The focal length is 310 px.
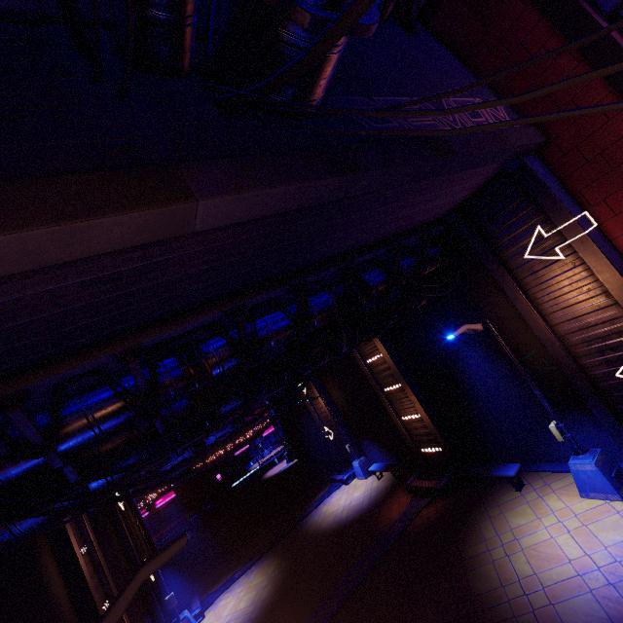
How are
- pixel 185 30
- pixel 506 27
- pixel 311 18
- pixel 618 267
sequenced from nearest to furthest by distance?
pixel 311 18 → pixel 185 30 → pixel 618 267 → pixel 506 27

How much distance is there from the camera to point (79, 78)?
134 inches

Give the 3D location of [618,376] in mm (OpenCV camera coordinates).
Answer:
(8065, 1700, 8180)

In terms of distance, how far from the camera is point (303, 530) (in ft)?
58.2

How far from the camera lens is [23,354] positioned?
156 inches

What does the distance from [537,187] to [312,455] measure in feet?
91.1

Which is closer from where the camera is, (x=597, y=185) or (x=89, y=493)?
(x=89, y=493)

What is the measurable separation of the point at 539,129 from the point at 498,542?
470 inches

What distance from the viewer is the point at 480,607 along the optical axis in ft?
26.1

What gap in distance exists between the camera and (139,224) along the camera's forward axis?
9.64 feet

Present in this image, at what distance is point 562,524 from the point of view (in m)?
8.87

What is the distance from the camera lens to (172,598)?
45.8 ft

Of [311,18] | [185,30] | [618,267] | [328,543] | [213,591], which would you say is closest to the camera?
[311,18]

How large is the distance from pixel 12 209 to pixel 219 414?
5815mm

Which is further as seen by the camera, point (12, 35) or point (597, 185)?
point (597, 185)

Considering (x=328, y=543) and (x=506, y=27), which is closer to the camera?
(x=506, y=27)

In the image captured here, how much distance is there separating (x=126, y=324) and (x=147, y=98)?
303 cm

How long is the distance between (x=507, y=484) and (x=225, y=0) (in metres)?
15.4

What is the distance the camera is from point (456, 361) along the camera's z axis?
42.5 feet

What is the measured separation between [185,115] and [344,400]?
19.6 meters

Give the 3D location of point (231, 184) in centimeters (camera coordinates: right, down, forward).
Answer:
(-86, -137, 335)

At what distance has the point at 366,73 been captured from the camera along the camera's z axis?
6.24m

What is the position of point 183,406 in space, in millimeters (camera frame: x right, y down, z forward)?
(-2804, 2079, 6824)
